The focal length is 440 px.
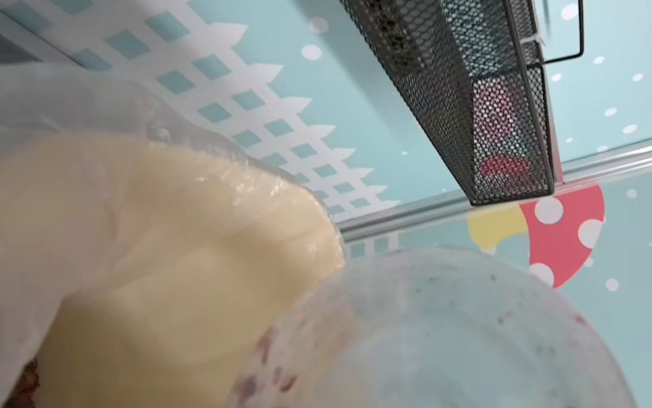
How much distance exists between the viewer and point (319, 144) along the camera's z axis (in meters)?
0.663

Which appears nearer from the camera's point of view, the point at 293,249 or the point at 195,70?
the point at 293,249

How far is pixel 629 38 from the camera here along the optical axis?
0.458 m

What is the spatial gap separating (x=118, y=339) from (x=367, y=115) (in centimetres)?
37.2

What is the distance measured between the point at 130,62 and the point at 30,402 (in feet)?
1.035

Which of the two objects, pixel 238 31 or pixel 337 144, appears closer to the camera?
pixel 238 31

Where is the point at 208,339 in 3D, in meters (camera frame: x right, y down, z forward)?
(-0.076, 0.087, 0.333)

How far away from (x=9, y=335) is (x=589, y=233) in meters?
0.718

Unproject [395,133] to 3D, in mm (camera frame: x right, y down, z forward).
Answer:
(105, -97, 636)

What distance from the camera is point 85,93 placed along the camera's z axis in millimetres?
158

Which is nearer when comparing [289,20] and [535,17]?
[535,17]

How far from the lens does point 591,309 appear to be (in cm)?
60.4

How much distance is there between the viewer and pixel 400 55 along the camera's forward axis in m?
0.256

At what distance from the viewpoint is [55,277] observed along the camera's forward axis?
13.5 centimetres

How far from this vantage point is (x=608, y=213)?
2.086 ft

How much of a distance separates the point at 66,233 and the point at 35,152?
2.1 centimetres

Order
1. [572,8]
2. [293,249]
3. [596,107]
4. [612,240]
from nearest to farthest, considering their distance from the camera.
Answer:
[293,249] < [572,8] < [596,107] < [612,240]

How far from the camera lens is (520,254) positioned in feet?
2.273

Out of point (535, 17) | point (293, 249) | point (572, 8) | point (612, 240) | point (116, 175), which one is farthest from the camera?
point (612, 240)

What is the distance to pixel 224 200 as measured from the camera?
23.6 centimetres

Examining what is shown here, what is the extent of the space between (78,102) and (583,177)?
722 mm

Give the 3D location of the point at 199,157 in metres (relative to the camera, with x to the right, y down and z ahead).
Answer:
(-0.050, -0.019, 0.203)

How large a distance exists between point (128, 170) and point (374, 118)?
0.467 meters
